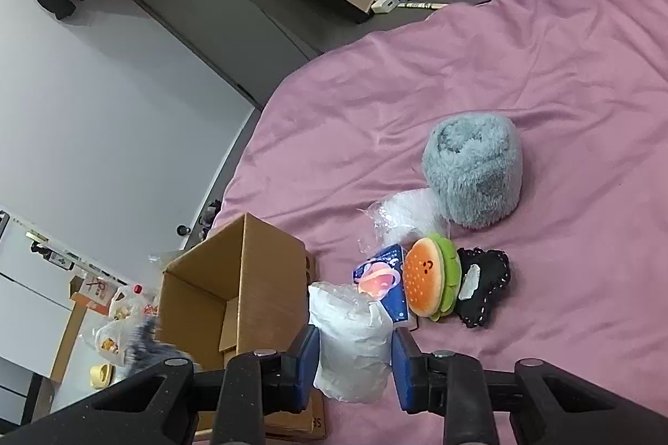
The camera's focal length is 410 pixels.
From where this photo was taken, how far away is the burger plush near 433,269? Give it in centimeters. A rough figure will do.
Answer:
~27 centimeters
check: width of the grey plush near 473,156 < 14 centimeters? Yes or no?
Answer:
yes
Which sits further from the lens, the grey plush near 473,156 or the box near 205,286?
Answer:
the box
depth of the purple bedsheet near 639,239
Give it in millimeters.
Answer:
~220 millimeters
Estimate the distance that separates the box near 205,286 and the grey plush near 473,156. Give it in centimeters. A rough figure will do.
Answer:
~33 centimeters
